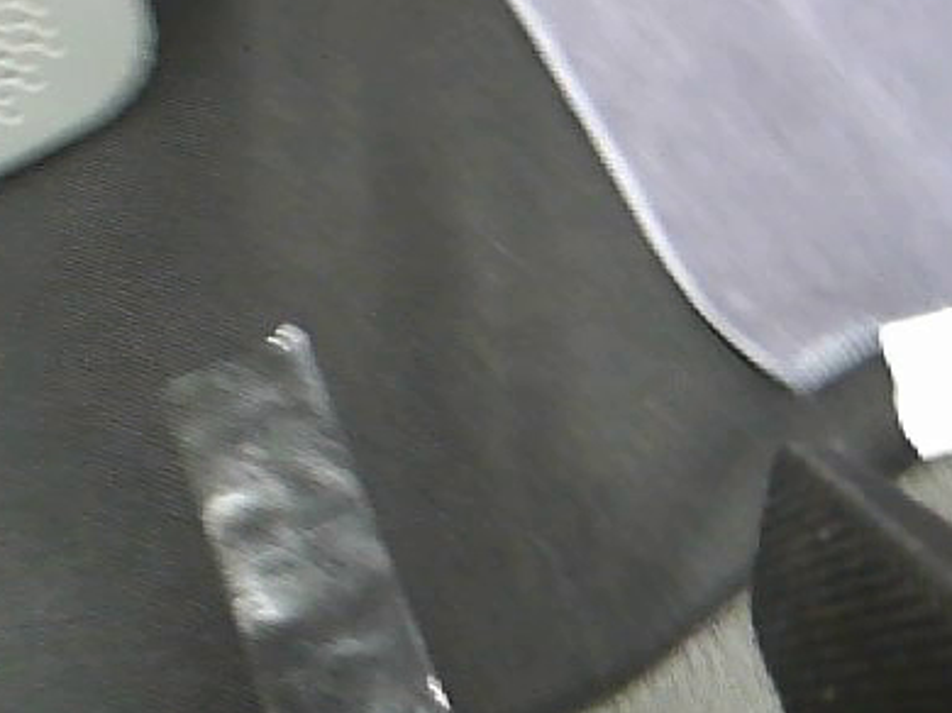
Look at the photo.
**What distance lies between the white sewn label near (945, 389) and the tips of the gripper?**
28.7 centimeters

